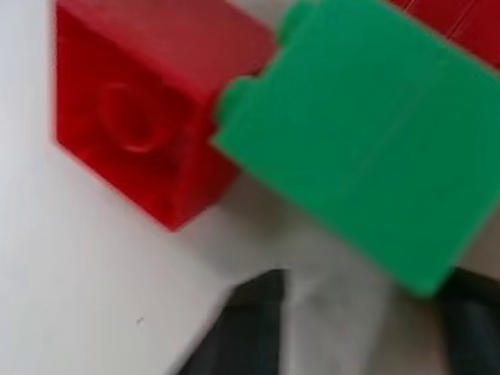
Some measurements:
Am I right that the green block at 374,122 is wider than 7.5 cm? no
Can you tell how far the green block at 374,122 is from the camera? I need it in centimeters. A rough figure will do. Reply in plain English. The green block at 374,122 sits about 8 cm away.
